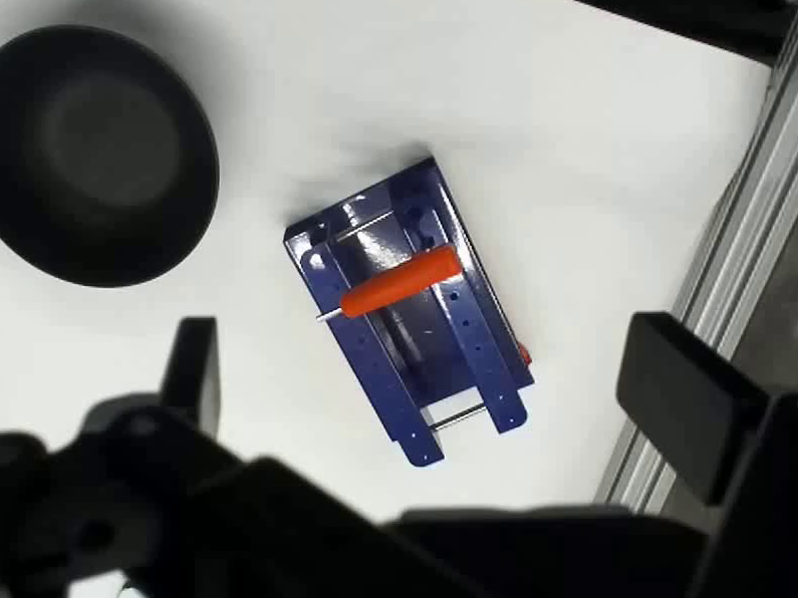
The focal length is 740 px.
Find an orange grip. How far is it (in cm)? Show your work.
Position in the image: (400, 280)
Edges: (339, 310), (457, 255)
Size in the image = sqrt((457 - 339)**2 + (310 - 255)**2) = 130 px
Actual size ~ 9.2 cm
Distance from the camera = focal length * actual size / size in the image = 740 * 9.2 / 130 = 52.4 cm
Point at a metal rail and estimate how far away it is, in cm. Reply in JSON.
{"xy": [778, 169], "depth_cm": 53.0}
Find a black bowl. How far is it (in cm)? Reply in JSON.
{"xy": [96, 158], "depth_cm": 57.3}
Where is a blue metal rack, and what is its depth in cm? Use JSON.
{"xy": [366, 358], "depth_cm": 55.9}
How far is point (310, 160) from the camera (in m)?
0.565
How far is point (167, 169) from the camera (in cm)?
57.2
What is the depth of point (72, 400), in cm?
65.3
